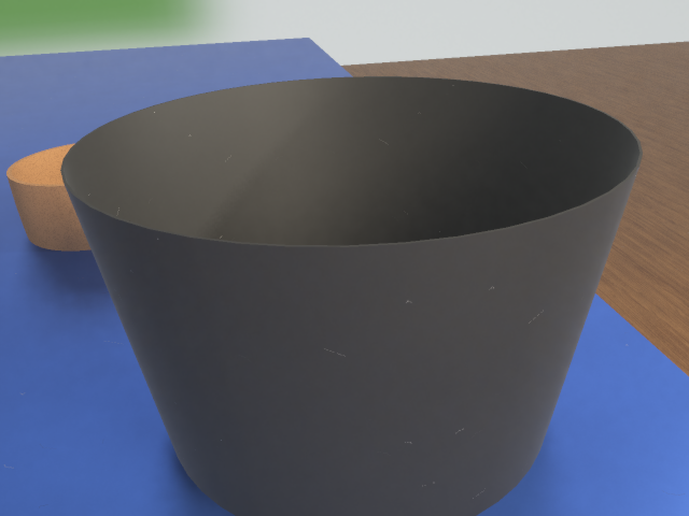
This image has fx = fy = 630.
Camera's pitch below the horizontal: 27 deg
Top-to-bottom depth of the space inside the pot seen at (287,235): 14.4 centimetres
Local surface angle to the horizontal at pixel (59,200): 89 deg
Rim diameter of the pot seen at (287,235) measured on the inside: 24.6 centimetres
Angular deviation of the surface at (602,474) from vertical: 90 deg
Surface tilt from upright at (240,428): 8 deg
